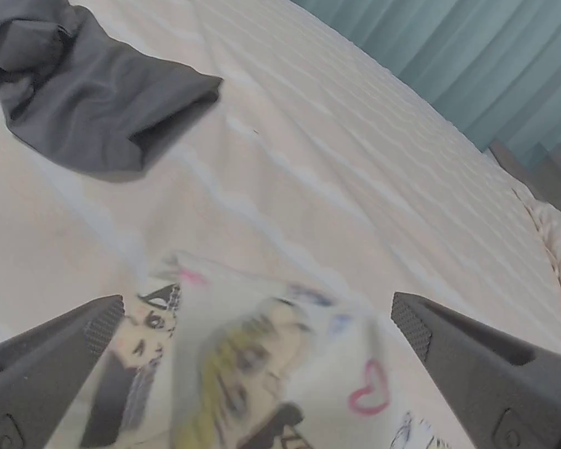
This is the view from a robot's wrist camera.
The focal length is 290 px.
Q: How far away does point (345,91) sit from the point where this was shot?
A: Close to 44.8cm.
Q: Would you say point (113,246) lies more than 6cm from where the camera is? True or false?
A: True.
Q: Relative to the camera, is point (472,178) nearer than point (248,207)? True or false?
A: False.
Q: As seen in the photo, which lies farther from the camera: point (71,325) or point (247,138)?
A: Point (247,138) is the farther one.
Q: 120cm — is point (380,100) closer than that to the camera? True or false?
A: True.
Q: Estimate the real-world distance between point (113,246) and point (247,138).
A: Straight line: 14.5cm.
Q: Measure point (472,178) to point (71,325), straight line.
A: That's roughly 71.6cm.
